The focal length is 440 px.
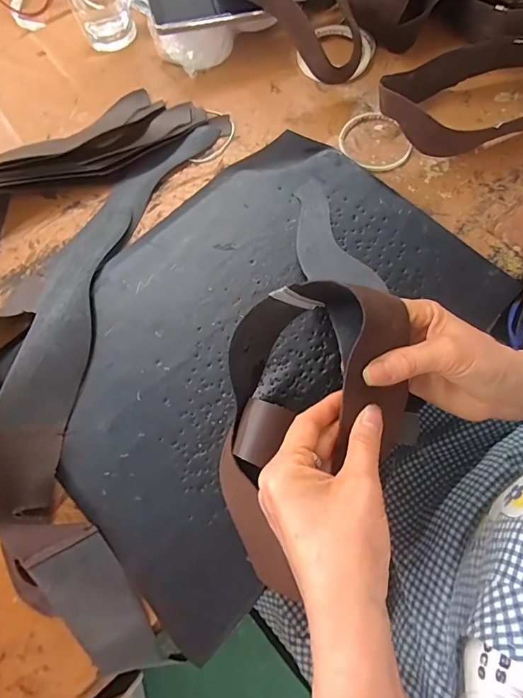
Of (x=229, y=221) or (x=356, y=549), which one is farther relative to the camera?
(x=229, y=221)

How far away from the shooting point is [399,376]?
0.953ft

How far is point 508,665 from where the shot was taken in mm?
219

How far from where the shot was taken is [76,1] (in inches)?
20.78

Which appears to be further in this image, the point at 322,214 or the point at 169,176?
the point at 169,176

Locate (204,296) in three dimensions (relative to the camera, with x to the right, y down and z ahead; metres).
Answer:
(-0.053, -0.052, 0.423)

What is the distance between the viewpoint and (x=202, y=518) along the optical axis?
36.5cm

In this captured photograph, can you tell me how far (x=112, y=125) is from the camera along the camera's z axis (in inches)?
20.65

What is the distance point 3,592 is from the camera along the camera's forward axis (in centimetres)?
38.4

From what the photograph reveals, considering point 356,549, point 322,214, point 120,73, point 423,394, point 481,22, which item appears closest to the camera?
point 356,549

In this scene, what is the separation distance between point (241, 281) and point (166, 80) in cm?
32.3

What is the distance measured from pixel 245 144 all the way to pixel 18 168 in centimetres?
24.7

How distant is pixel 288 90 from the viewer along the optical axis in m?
0.52

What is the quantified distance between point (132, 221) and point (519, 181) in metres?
0.43

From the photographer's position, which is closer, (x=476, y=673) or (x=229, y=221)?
(x=476, y=673)

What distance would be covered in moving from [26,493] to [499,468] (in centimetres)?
40.5

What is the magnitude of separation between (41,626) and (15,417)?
6.31 inches

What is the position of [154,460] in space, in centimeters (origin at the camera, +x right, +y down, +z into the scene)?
(-8.6, 9.0, 38.3)

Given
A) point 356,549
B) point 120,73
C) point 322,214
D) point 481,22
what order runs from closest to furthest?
point 356,549, point 322,214, point 481,22, point 120,73

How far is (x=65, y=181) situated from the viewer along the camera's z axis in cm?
48.7

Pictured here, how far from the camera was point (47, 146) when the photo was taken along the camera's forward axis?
1.661 feet

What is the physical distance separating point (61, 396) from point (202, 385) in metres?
0.12

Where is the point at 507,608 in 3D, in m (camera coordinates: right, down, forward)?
(0.132, 0.137, 0.236)
